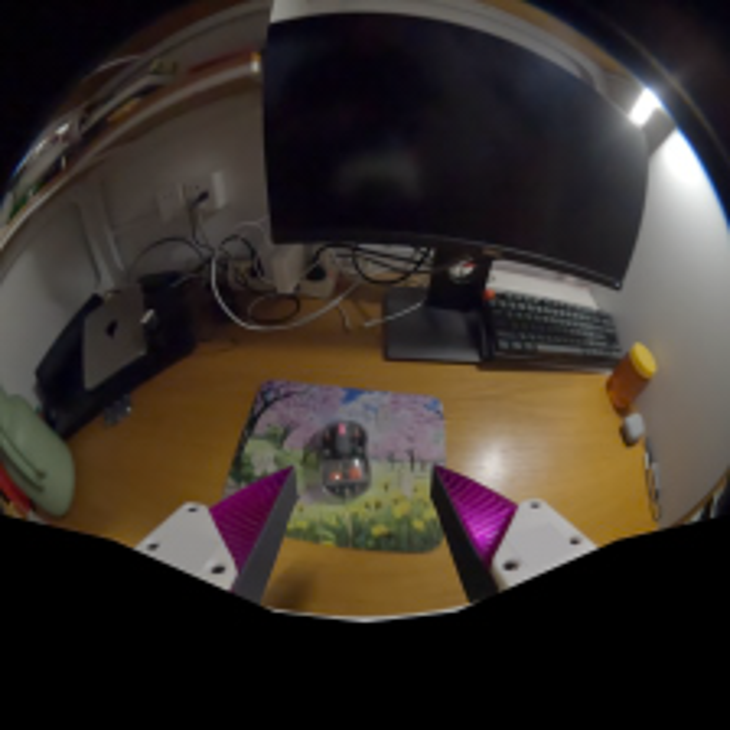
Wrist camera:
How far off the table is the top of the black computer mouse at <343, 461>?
approximately 33mm
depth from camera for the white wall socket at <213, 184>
approximately 440mm
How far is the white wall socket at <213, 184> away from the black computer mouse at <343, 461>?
approximately 581mm
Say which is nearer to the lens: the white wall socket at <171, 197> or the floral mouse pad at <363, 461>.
the floral mouse pad
